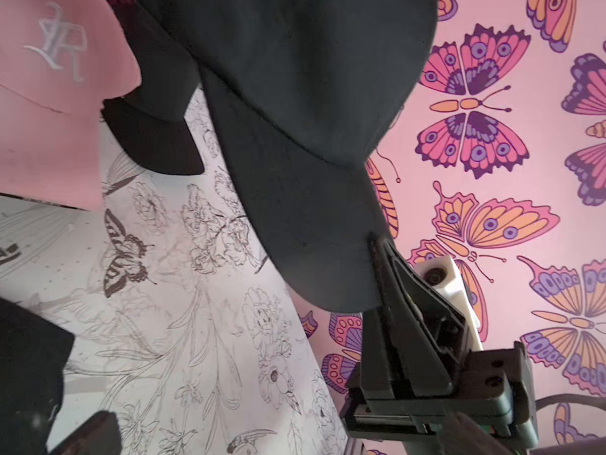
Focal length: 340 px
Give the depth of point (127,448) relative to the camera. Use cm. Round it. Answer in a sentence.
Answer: Seen from the camera, point (127,448) lies at a depth of 26 cm.
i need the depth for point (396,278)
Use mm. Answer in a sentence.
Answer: From where the picture was taken, point (396,278) is about 191 mm away.
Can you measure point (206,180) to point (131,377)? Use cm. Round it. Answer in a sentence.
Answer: Point (131,377) lies at a distance from point (206,180) of about 32 cm.
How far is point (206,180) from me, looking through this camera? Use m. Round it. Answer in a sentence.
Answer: Along the camera's viewing axis, point (206,180) is 0.54 m out.
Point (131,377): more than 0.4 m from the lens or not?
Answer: no
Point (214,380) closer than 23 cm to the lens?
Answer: no
